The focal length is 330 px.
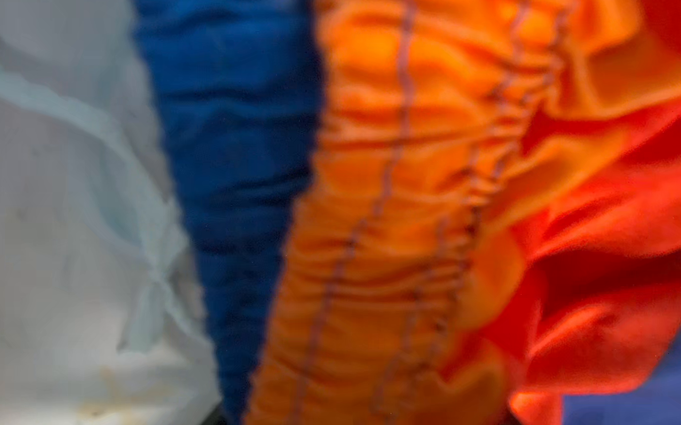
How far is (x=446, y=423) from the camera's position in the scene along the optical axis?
6.3 centimetres

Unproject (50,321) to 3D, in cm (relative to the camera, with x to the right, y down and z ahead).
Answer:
(-6.7, 2.3, 8.0)

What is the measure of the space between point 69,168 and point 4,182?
0.039ft

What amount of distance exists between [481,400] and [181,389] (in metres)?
0.08

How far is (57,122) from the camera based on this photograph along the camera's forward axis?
2.65 inches

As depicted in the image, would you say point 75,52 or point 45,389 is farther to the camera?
point 45,389

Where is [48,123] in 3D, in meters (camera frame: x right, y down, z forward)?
(-0.056, -0.016, 0.067)

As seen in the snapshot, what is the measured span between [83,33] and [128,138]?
0.02 m

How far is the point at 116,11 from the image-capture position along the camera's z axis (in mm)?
63

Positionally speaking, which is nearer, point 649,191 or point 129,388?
point 649,191

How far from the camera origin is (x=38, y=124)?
67 mm

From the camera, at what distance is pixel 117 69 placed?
6.6 centimetres

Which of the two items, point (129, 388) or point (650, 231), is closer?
point (650, 231)

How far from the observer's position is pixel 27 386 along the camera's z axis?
0.279 ft

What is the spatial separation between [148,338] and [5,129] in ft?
0.17

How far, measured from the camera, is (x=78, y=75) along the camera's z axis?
6.5 cm

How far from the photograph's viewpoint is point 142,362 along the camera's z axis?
0.287 feet
